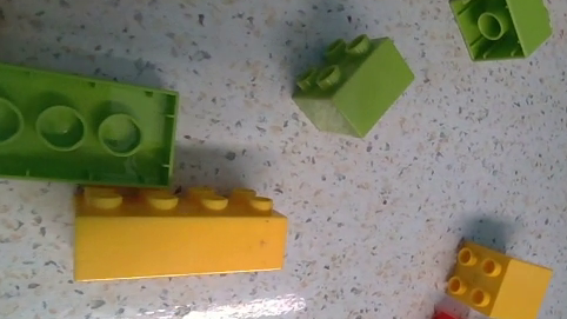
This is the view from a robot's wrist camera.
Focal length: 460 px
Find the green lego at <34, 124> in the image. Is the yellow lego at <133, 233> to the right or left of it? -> right
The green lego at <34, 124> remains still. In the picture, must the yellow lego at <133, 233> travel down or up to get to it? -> up
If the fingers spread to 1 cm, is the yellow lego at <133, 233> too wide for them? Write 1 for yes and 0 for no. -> 1
